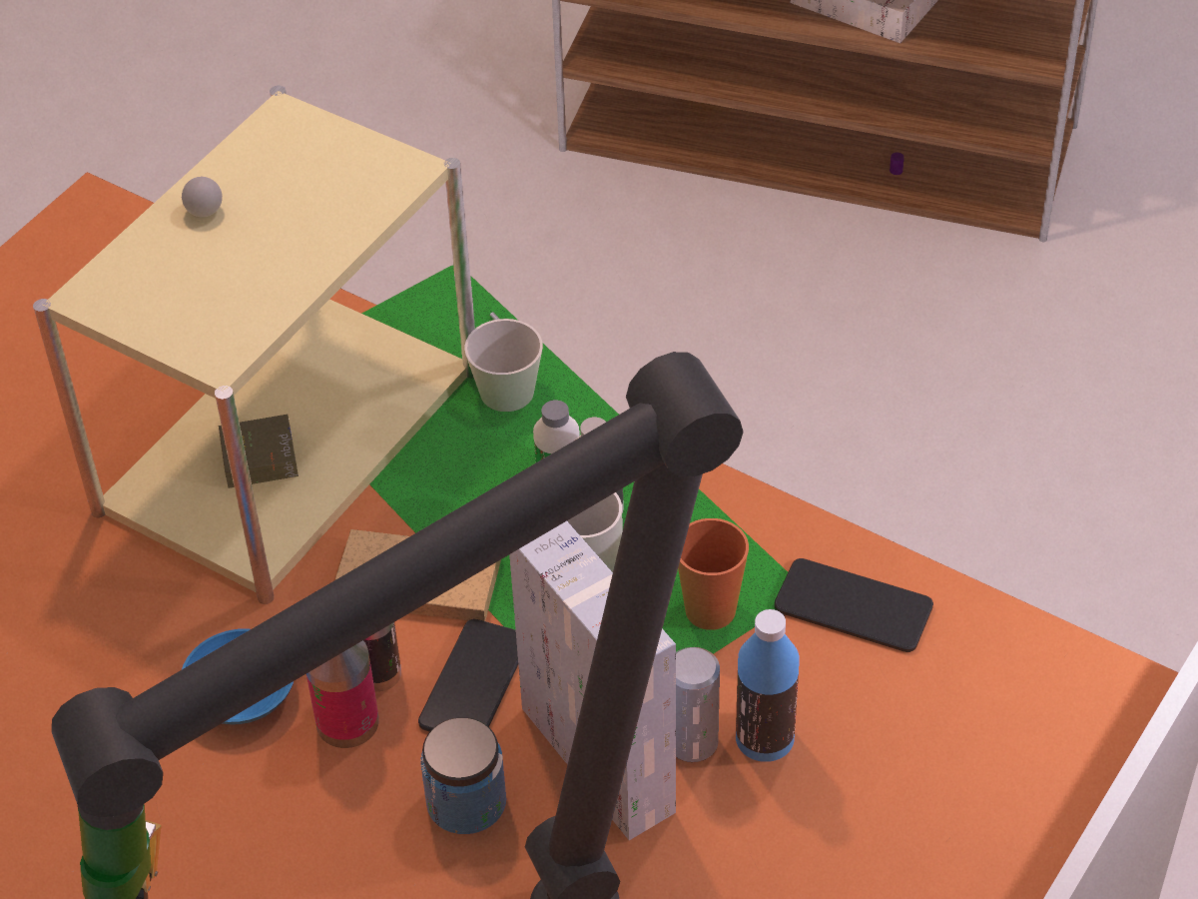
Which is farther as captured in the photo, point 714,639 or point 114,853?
point 714,639

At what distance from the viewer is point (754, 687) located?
2378 mm

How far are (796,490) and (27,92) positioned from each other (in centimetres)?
160.7

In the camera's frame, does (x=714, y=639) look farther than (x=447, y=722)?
Yes

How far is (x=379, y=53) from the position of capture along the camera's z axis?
13.953 ft

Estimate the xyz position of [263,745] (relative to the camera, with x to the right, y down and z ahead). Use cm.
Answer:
(-35.0, 30.8, 249.6)

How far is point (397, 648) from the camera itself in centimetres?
252.0

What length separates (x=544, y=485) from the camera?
1.838 metres

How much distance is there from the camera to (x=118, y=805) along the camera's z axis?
1.821 metres

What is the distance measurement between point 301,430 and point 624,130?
145.6cm

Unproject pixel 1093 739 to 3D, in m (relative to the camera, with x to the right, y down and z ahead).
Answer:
(0.511, 0.300, 2.476)

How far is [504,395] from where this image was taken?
109.18 inches

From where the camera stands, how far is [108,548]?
2.679 m

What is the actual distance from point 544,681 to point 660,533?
522 mm

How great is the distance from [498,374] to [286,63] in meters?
1.676

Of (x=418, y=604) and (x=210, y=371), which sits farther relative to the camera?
(x=210, y=371)

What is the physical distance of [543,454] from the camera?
2.677 m
